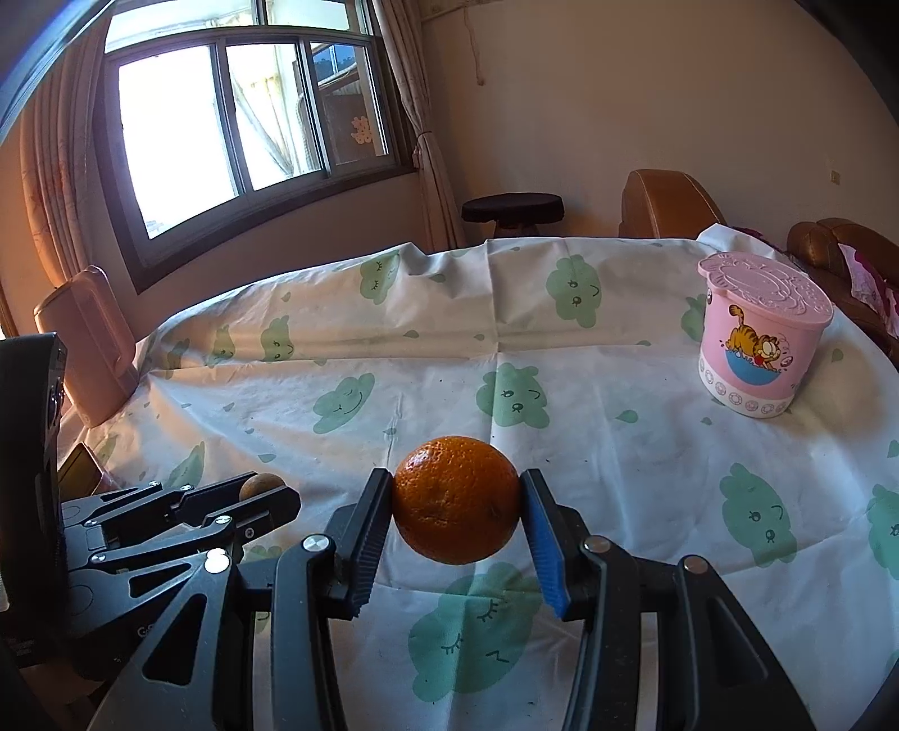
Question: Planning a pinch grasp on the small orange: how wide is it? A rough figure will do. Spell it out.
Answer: Forty-one millimetres

